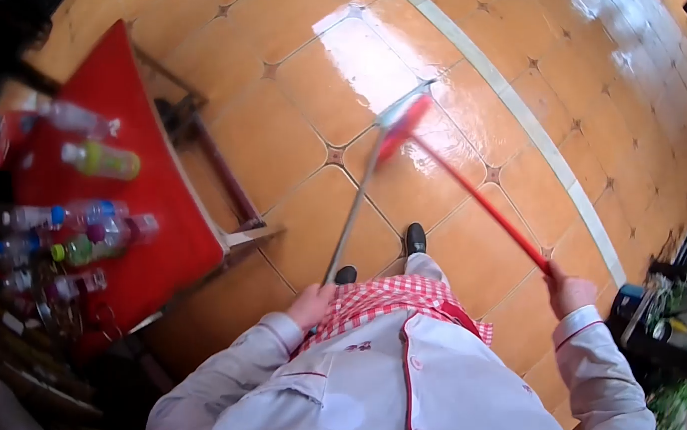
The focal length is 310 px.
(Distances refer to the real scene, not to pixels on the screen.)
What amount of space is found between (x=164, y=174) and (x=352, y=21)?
112.8 centimetres

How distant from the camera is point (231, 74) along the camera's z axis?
1.35 m

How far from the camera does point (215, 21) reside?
1.29 metres

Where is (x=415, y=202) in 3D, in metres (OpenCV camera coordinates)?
(0.313, -0.052, 1.312)

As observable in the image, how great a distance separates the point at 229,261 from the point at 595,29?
2833mm

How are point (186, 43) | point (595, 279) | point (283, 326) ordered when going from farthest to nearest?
1. point (186, 43)
2. point (595, 279)
3. point (283, 326)

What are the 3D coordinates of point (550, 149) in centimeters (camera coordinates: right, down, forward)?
(97.5, -29.2, 119.6)

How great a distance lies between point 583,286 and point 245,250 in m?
1.18

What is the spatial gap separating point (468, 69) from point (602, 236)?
3.635 ft

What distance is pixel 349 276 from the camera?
1.25 metres

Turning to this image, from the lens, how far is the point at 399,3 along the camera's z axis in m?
1.23

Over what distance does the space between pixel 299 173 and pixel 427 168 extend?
55.9 centimetres

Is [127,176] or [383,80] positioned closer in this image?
[127,176]

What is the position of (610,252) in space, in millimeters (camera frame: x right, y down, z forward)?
(1407, 245, 1177)

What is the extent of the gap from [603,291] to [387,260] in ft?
4.03

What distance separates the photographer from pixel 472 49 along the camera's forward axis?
1.21 m

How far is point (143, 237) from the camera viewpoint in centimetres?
52.9

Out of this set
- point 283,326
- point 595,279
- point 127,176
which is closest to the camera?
point 283,326

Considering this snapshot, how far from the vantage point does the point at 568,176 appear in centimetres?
118.9

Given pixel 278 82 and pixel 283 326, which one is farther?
pixel 278 82

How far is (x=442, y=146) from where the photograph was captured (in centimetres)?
124.5

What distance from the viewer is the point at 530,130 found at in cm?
120.5
